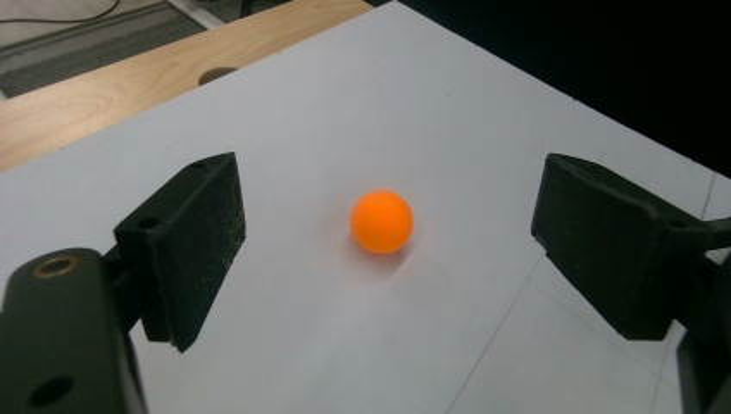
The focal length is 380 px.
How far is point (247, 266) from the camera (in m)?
0.228
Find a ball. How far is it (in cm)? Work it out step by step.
Pixel: (380, 223)
Opposite edges: (367, 252), (395, 191)
Size in pixels = sqrt((395 - 367)^2 + (252 - 191)^2) = 67 px
Actual size ≈ 4.1 cm
Distance = focal length * actual size / size in pixels = 380 * 4.1 / 67 = 23.3 cm
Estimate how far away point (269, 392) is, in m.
0.189
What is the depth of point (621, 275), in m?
0.076
